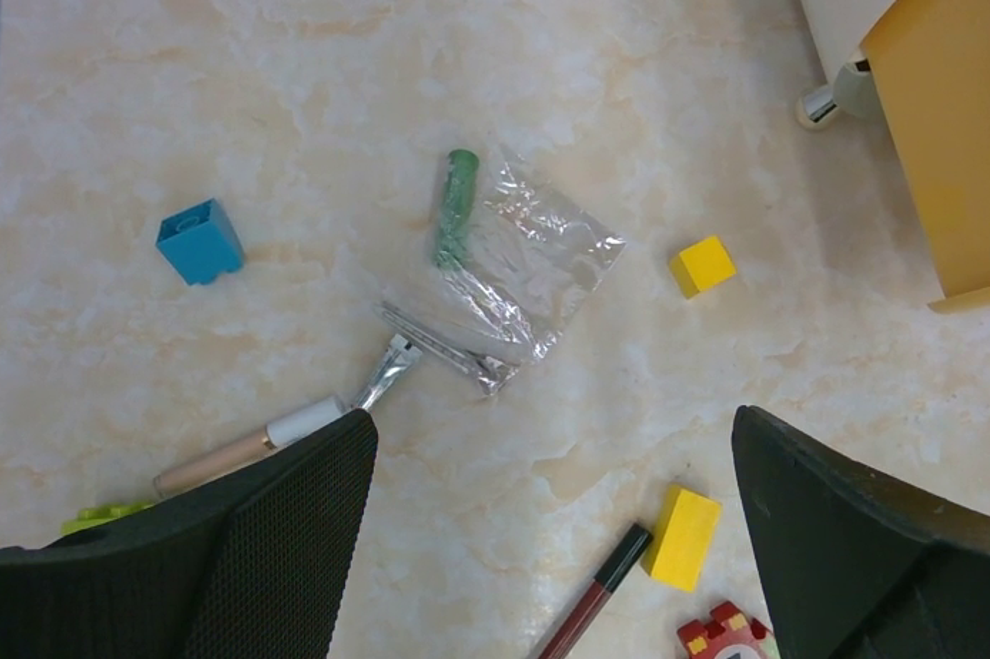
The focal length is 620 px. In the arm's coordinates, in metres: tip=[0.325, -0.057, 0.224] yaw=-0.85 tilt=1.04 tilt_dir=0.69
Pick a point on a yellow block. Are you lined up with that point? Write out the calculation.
Yellow block: at (684, 528)
Where the gripper would land, going straight down: (530, 437)
Error right in the picture ≈ 0.082 m
Error up in the picture ≈ -0.048 m
Picture right, in the arm's axes = (cos(yaw), sin(yaw)) = (cos(-0.85), sin(-0.85)) = (0.660, -0.751)
Picture up, in the arm's axes = (-sin(yaw), cos(yaw)) = (0.751, 0.660)
Move = error right · picture right + error up · picture up = 0.082 · (0.660, -0.751) + (-0.048) · (0.751, 0.660) = (0.018, -0.093) m
Goal = tip + move = (0.325, -0.057) + (0.018, -0.093) = (0.343, -0.150) m
Distance to move = √(0.018² + (-0.093)²) = 0.095 m
Lined up (within 0.02 m)? 0.095 ≥ 0.02, so no
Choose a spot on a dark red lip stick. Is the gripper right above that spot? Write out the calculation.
Dark red lip stick: at (634, 542)
Where the gripper would land, going straight down: (530, 437)
Error right in the picture ≈ 0.057 m
Error up in the picture ≈ -0.057 m
Picture right, in the arm's axes = (cos(yaw), sin(yaw)) = (cos(-0.85), sin(-0.85)) = (0.660, -0.751)
Picture up, in the arm's axes = (-sin(yaw), cos(yaw)) = (0.751, 0.660)
Move = error right · picture right + error up · picture up = 0.057 · (0.660, -0.751) + (-0.057) · (0.751, 0.660) = (-0.005, -0.080) m
Goal = tip + move = (0.325, -0.057) + (-0.005, -0.080) = (0.320, -0.137) m
Distance to move = √((-0.005)² + (-0.080)²) = 0.080 m
Lined up (within 0.02 m)? 0.080 ≥ 0.02, so no
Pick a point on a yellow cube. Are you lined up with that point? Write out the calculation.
Yellow cube: at (701, 267)
Where the gripper would land, going straight down: (530, 437)
Error right in the picture ≈ 0.093 m
Error up in the picture ≈ 0.094 m
Picture right, in the arm's axes = (cos(yaw), sin(yaw)) = (cos(-0.85), sin(-0.85)) = (0.660, -0.751)
Picture up, in the arm's axes = (-sin(yaw), cos(yaw)) = (0.751, 0.660)
Move = error right · picture right + error up · picture up = 0.093 · (0.660, -0.751) + 0.094 · (0.751, 0.660) = (0.132, -0.008) m
Goal = tip + move = (0.325, -0.057) + (0.132, -0.008) = (0.457, -0.065) m
Distance to move = √(0.132² + (-0.008)²) = 0.132 m
Lined up (within 0.02 m)? 0.132 ≥ 0.02, so no
